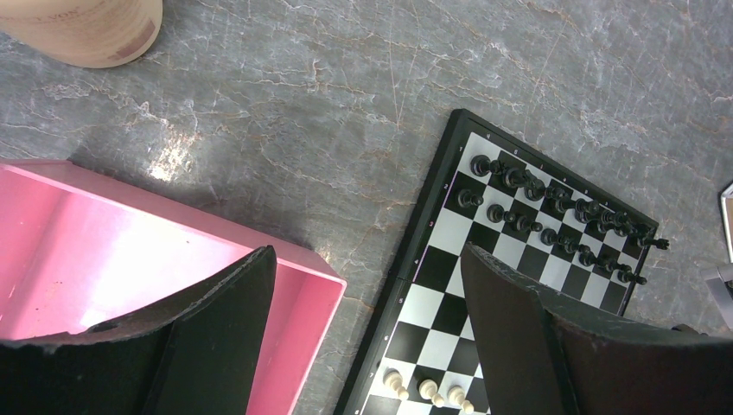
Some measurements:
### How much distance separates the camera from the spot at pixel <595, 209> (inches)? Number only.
12.7

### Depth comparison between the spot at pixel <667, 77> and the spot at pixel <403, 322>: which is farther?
spot at pixel <667, 77>

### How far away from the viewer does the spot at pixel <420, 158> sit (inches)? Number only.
11.8

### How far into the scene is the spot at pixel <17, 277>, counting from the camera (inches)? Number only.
8.1

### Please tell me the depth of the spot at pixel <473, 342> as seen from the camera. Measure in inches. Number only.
12.8

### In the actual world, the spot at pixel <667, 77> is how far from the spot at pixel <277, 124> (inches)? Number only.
16.2

